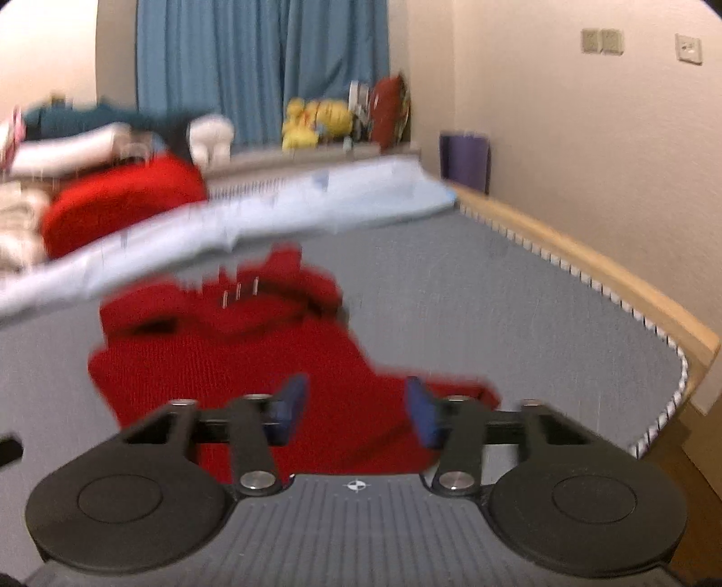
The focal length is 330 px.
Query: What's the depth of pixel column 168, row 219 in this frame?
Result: 846 mm.
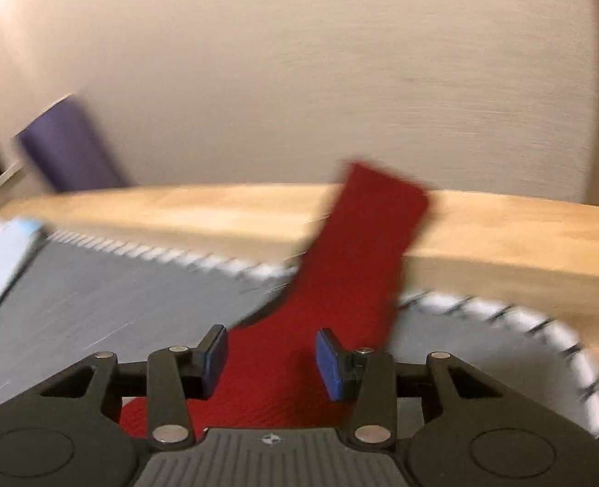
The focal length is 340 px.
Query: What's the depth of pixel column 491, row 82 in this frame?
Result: 443 mm.
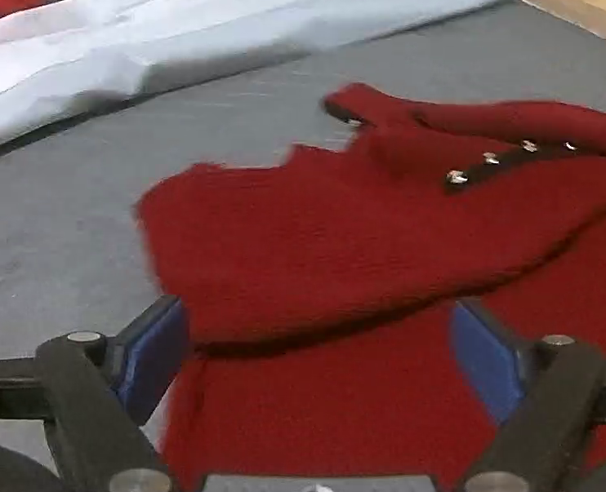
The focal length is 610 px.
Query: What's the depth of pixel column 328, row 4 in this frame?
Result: 971 mm.
